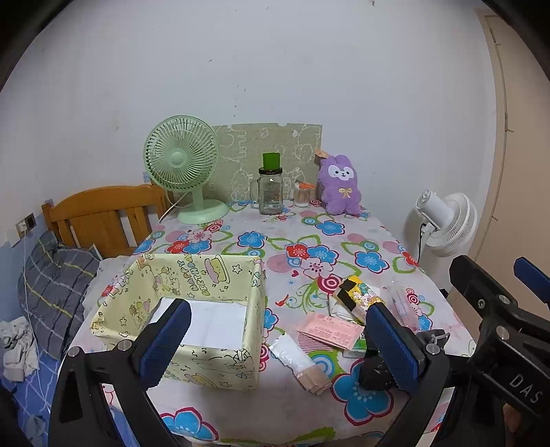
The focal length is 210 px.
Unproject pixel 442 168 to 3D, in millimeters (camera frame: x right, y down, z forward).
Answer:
(775, -338, 722)

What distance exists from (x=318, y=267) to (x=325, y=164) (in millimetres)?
406

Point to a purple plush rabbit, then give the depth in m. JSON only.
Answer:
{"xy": [339, 189], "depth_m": 0.636}

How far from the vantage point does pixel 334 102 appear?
23.94 inches

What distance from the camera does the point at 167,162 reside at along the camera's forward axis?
18.33 inches

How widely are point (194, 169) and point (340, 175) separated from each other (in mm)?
444

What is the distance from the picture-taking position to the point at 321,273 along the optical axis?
0.406 meters

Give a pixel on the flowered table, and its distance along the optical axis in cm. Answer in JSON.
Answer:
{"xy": [303, 241], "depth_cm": 51.5}

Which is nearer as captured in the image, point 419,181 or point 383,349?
point 383,349

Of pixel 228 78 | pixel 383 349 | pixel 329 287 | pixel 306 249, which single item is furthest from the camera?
pixel 228 78

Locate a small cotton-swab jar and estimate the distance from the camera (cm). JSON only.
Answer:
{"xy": [303, 194], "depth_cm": 69.4}

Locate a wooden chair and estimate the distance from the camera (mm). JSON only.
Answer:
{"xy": [100, 217], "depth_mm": 712}

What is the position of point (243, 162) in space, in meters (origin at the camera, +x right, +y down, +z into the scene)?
(-0.120, -0.277, 0.706)

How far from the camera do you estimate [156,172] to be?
48.4 cm

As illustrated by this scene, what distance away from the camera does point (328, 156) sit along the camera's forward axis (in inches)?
27.10

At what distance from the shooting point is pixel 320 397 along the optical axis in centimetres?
19.7

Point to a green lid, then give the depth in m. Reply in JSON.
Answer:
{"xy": [271, 161], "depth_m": 0.587}

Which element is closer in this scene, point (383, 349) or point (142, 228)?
point (383, 349)

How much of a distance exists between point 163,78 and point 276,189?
0.602m

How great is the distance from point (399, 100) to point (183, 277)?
91.0 cm

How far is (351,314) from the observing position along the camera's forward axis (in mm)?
288

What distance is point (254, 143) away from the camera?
26.56 inches

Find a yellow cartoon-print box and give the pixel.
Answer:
(193, 309)
